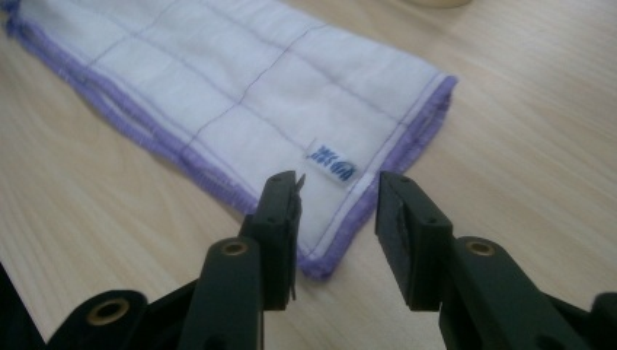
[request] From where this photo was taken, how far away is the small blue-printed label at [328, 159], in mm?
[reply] 164 millimeters
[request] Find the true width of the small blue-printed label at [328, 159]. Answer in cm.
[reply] 1.3 centimeters
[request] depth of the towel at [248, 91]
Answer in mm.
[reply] 192 millimeters
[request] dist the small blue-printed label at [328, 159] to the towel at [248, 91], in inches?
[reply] 2.7 inches
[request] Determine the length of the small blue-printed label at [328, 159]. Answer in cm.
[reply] 2.9 centimeters
